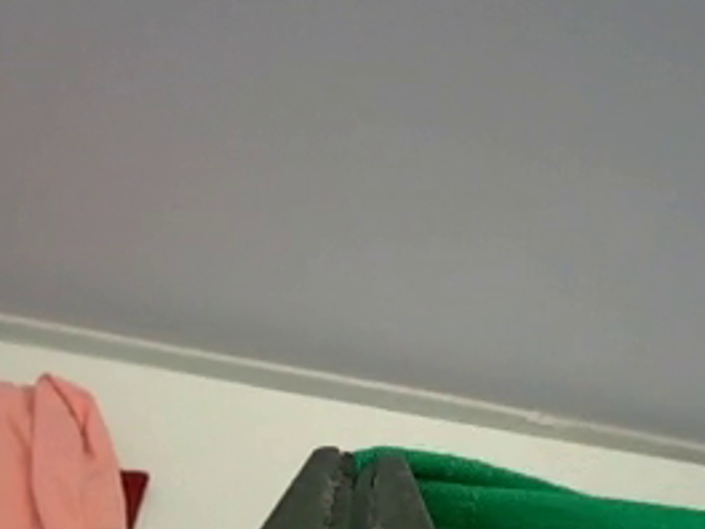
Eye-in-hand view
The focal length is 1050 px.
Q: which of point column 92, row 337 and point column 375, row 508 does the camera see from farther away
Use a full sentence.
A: Between point column 375, row 508 and point column 92, row 337, the one that lies farther from the camera is point column 92, row 337.
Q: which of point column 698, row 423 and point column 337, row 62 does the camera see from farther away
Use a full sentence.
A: Between point column 337, row 62 and point column 698, row 423, the one that lies farther from the camera is point column 698, row 423.
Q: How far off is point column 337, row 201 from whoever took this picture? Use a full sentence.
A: The photo places point column 337, row 201 at a depth of 85.4 centimeters.
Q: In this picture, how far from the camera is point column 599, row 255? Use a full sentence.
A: By my estimate, point column 599, row 255 is 88.9 centimeters from the camera.
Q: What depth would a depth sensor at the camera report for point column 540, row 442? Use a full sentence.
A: The scene depth at point column 540, row 442 is 96.1 centimeters.
